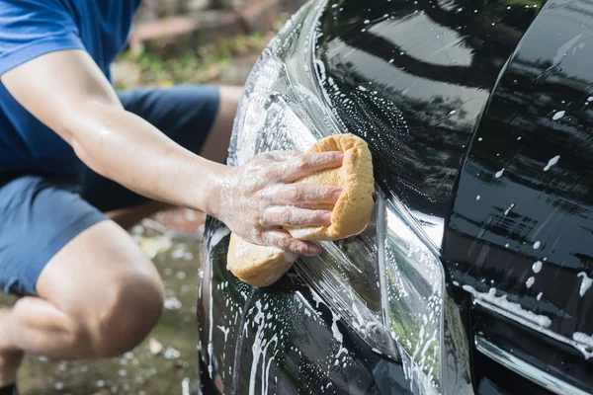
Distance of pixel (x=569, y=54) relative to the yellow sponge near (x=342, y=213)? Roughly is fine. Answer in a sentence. A string stretched from the yellow sponge near (x=342, y=213) to pixel (x=569, y=54) would measure 0.3m.
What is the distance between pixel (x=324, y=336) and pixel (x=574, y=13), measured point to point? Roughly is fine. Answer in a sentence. A straight line from pixel (x=324, y=336) to pixel (x=574, y=13) would be 0.5m long.
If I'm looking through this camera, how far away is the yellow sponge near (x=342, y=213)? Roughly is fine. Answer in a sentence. The range from the camera to the yellow sponge near (x=342, y=213) is 1.3m.
